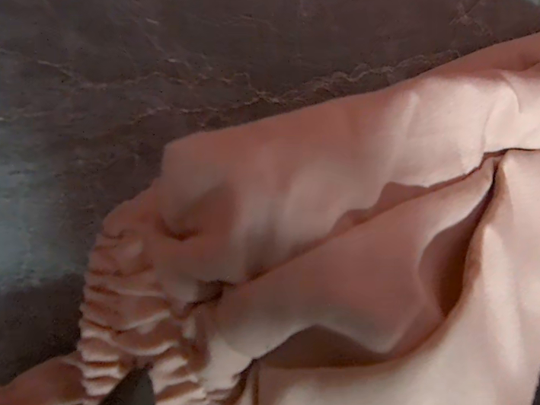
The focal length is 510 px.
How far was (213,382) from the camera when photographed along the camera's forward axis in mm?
118

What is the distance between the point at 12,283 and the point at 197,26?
0.090 metres

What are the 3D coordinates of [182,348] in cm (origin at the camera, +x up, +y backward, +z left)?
(-2.7, -11.8, 1.7)

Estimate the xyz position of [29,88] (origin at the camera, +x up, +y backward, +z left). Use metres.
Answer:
(0.033, -0.160, 0.069)

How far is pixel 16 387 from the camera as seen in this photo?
0.147 m

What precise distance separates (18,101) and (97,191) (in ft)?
0.109

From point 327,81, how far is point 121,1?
3.05 inches

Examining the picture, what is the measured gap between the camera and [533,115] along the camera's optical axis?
160 millimetres

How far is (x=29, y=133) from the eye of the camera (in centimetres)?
16.2

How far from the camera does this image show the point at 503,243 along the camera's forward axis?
0.507ft

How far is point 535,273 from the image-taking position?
0.179 m

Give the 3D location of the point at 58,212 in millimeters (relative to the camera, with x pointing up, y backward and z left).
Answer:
(-1, -168, 62)

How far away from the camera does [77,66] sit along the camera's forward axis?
0.163 m

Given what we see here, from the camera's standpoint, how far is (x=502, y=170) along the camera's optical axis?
0.160 metres

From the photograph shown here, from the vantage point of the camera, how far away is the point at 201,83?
6.99 inches
